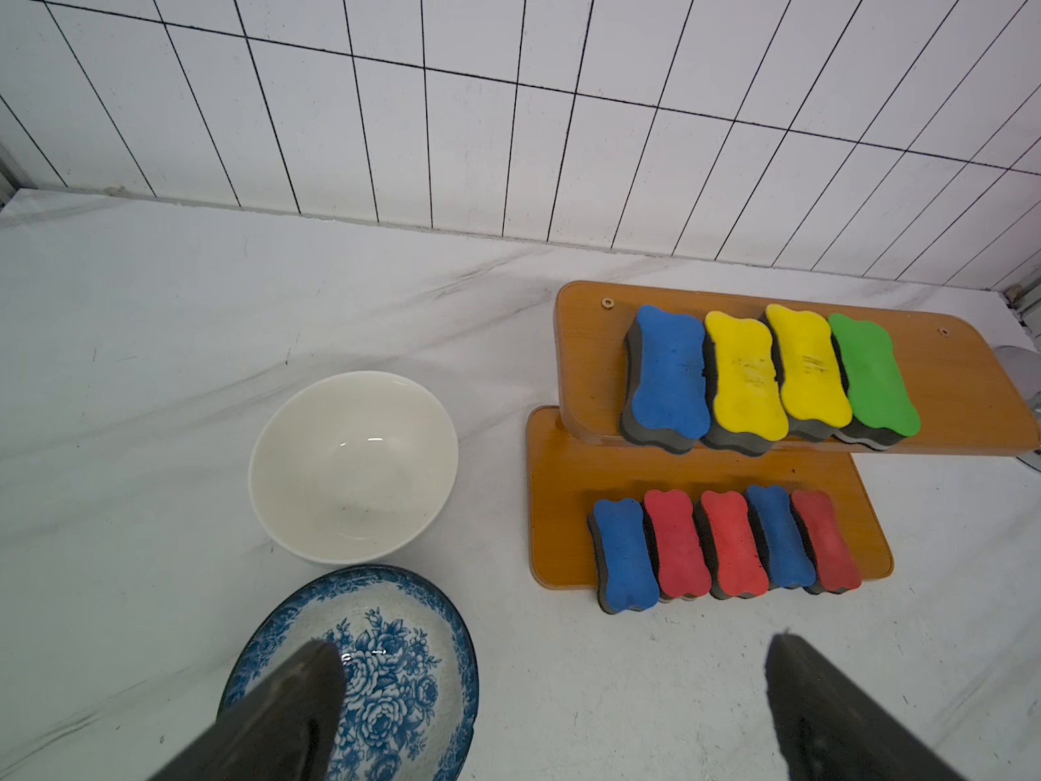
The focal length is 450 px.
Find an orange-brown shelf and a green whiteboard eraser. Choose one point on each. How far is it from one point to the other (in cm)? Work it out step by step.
Orange-brown shelf: at (599, 332), depth ≈ 24.4 cm
Green whiteboard eraser: at (871, 376), depth ≈ 23.4 cm
Gap in the image plane ≈ 14.2 cm
Depth gap = 24.4 - 23.4 = 1.0 cm
Total distance = sqrt(gap in the image plane^2 + depth gap^2) = sqrt(14.2^2 + 1.0^2) = 14.2 cm
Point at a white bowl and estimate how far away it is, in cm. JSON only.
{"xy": [295, 430], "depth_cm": 28.5}
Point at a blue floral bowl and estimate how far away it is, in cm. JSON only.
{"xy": [461, 642], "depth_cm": 23.6}
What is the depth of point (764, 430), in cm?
20.8
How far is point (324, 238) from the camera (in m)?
0.432
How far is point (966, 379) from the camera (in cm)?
27.3
